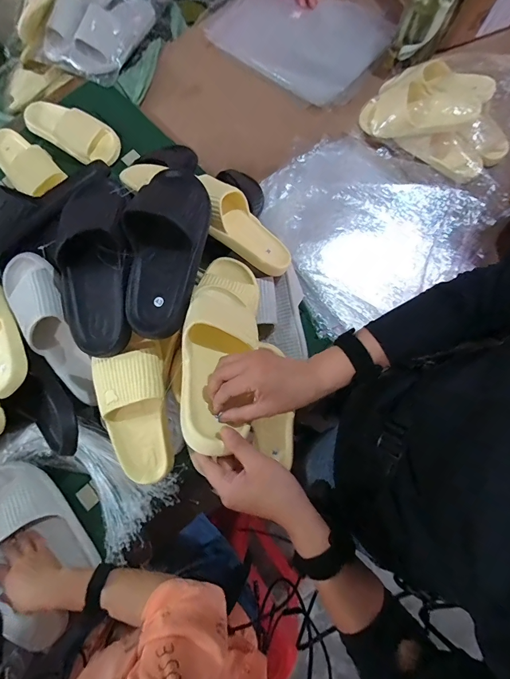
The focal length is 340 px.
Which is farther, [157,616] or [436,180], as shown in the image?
[436,180]

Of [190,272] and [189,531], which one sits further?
[189,531]

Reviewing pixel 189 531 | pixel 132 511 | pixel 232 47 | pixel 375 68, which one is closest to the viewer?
pixel 132 511

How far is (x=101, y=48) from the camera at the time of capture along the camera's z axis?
786mm

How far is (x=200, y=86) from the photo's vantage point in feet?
2.720

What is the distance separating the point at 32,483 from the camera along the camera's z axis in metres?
0.596

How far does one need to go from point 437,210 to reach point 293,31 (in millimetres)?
661

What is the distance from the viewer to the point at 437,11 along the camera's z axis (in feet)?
2.235

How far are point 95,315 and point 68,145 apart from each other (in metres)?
0.495

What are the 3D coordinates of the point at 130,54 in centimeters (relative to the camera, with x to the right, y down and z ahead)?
(-29.6, -68.1, 81.7)

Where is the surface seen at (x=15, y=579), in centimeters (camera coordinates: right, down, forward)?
(-35.6, 35.7, 51.0)

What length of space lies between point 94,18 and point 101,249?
26.36 inches

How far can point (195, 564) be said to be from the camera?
2.133 feet

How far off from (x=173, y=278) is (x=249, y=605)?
608 mm

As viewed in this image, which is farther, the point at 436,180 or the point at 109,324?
the point at 436,180

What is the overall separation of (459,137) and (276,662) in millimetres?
1139

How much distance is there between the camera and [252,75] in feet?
2.608

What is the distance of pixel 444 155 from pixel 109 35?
0.791 m

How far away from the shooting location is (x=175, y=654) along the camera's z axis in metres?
0.392

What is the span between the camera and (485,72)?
71.9cm

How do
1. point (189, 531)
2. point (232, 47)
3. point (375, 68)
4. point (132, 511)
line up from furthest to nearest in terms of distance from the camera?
point (232, 47), point (375, 68), point (189, 531), point (132, 511)

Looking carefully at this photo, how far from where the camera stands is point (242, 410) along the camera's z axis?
38.6cm

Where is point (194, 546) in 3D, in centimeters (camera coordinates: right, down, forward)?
(-11.8, 40.3, 66.7)
